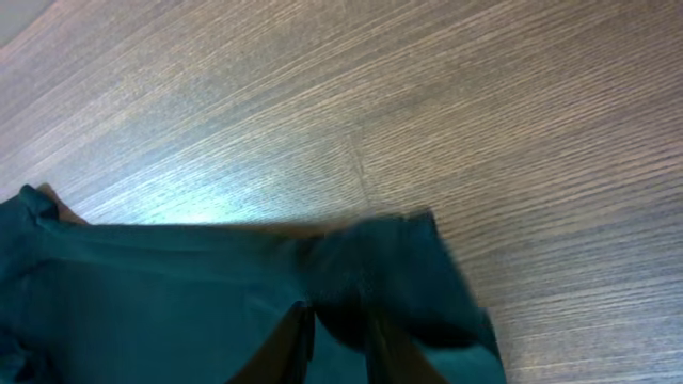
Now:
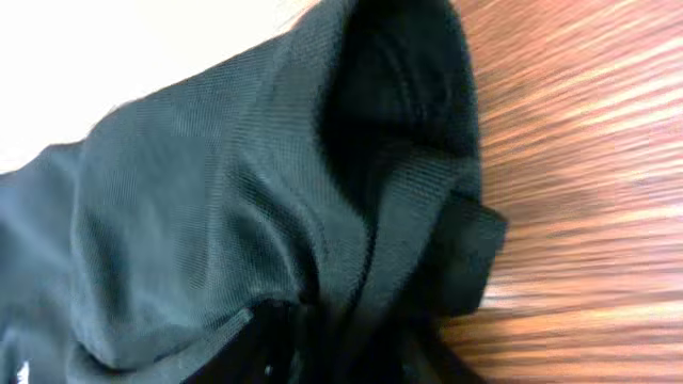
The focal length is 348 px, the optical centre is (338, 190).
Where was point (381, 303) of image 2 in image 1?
moved
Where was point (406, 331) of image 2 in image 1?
on the gripper
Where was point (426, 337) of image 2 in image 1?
on the gripper
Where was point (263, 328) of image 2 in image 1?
on the gripper
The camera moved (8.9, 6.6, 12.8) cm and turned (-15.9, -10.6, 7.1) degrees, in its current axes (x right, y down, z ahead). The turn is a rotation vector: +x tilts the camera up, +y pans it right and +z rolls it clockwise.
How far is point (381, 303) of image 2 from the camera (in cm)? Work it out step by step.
In image 1: it moved, so can't triangulate
Depth ≈ 7.5 cm
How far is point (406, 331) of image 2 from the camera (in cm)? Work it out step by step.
In image 1: it moves with the camera, so can't triangulate
Depth ≈ 7.3 cm
